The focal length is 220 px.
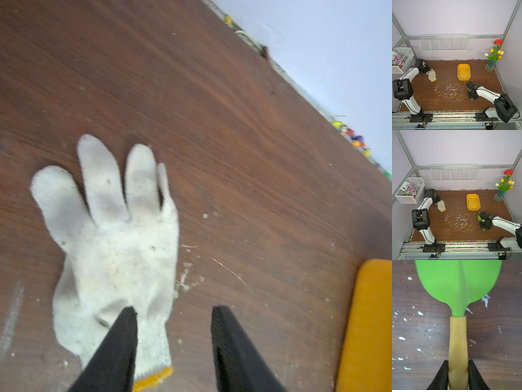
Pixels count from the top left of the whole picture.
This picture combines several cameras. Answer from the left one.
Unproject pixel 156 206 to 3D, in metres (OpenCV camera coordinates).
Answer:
(-0.037, 0.009, 0.198)

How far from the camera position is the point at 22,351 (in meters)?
0.153

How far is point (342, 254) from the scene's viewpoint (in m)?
0.365

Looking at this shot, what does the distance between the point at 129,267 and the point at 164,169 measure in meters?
0.089

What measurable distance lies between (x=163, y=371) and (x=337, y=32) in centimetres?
37.5

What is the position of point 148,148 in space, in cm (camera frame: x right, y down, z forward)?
(-4.6, -4.3, 20.5)

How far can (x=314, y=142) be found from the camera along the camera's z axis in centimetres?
34.1

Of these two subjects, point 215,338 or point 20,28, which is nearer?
point 215,338

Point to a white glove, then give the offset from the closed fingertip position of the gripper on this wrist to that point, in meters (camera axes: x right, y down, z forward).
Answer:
[114, 251], offset (-0.057, -0.006, 0.082)

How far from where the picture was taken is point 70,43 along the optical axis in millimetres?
174

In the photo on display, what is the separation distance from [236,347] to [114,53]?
0.739 ft

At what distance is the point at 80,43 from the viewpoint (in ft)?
0.586

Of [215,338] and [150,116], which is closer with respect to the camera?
[215,338]

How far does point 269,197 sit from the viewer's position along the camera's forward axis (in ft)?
0.949

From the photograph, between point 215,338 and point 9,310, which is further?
point 9,310

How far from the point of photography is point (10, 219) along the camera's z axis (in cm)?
15.0

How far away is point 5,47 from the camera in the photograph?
15.1 cm

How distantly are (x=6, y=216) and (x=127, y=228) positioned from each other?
0.089 m
